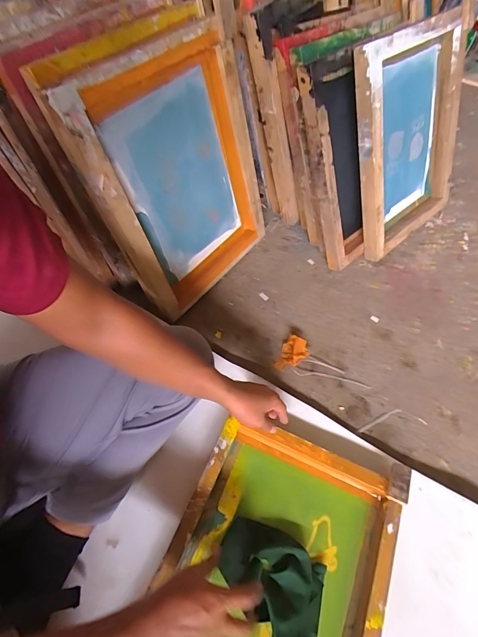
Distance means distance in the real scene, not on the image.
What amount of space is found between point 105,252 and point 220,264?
0.279 meters

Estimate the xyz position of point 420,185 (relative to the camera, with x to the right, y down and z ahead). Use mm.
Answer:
(526, -386, 976)

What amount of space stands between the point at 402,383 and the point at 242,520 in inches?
17.78

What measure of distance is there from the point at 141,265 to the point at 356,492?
1.972 feet

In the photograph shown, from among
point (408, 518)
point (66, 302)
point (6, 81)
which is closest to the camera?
point (66, 302)

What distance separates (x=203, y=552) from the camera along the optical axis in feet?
1.845

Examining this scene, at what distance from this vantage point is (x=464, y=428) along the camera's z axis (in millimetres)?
712

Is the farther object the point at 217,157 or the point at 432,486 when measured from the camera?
the point at 217,157

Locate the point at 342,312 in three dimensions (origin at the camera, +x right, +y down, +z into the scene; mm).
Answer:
(259, -15, 835)

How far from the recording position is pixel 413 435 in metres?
0.705

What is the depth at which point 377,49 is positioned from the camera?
25.78 inches

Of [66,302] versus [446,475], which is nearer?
[66,302]

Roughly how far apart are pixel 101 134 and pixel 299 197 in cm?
51.1

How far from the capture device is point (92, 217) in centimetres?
63.9

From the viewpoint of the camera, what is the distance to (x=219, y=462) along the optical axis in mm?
611

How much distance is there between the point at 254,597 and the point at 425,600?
0.311m

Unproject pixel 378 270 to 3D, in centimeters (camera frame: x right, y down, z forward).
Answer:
(38.1, -13.1, 91.7)

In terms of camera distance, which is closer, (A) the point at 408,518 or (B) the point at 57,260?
(B) the point at 57,260

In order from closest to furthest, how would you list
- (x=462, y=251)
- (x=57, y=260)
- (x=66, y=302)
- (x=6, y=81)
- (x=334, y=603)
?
(x=57, y=260)
(x=66, y=302)
(x=6, y=81)
(x=334, y=603)
(x=462, y=251)

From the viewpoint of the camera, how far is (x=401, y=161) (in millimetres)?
847

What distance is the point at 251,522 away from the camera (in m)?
0.592

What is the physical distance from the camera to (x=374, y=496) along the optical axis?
23.76 inches

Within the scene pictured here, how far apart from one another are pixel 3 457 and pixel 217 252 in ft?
1.990
